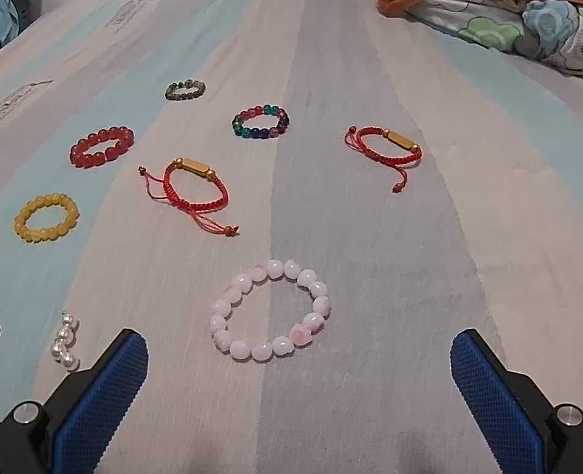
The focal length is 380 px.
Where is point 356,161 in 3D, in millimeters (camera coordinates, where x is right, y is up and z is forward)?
(59, 68, 334)

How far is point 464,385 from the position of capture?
98 mm

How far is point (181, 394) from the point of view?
7.51 inches

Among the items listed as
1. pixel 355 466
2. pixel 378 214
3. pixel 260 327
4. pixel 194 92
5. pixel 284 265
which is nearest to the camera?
pixel 355 466

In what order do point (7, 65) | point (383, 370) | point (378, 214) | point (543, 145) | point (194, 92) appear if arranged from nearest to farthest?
point (383, 370) < point (378, 214) < point (543, 145) < point (194, 92) < point (7, 65)

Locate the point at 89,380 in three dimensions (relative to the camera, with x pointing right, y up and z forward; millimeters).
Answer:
(-50, -36, 79)

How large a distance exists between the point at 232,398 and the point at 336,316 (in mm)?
80

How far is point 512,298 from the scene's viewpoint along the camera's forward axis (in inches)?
8.88

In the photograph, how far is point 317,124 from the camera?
385 millimetres

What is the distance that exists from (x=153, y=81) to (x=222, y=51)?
0.496 feet

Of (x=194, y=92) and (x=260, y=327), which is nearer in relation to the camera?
(x=260, y=327)

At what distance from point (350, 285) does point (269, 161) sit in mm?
150

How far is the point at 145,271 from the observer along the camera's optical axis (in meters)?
0.25

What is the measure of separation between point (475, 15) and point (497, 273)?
73.0 centimetres

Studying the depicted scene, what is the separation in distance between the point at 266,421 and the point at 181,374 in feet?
0.18

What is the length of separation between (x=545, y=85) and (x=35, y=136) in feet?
2.71

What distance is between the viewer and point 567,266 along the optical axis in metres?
0.24

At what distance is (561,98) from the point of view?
48.7cm

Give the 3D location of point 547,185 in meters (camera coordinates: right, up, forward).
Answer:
(0.255, 0.051, 0.312)

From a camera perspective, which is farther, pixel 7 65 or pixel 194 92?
pixel 7 65

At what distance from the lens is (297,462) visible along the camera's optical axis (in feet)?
0.54

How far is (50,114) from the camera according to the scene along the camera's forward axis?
460 millimetres

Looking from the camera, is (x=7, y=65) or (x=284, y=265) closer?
(x=284, y=265)
